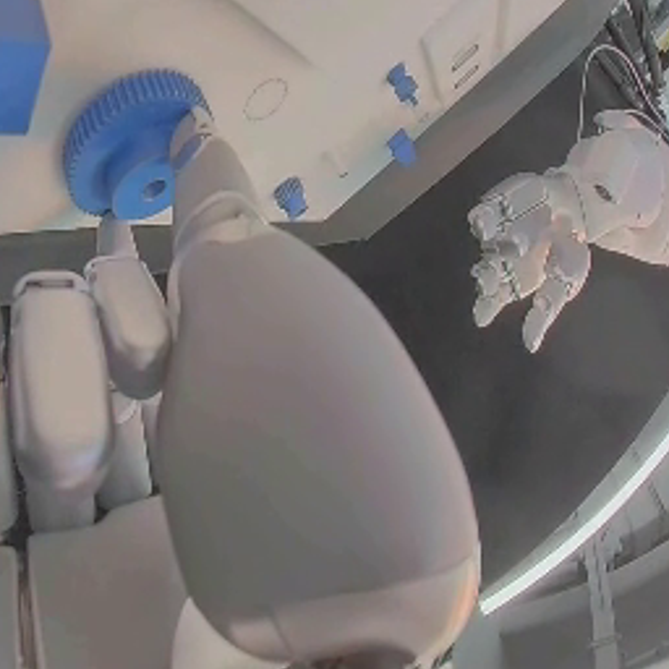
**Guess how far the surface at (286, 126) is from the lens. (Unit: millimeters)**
187

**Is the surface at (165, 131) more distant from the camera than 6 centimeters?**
Yes.

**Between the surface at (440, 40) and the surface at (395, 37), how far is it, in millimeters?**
38

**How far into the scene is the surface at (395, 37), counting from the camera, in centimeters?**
17.3

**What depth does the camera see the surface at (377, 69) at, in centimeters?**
19.2

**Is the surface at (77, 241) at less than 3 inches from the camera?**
No.

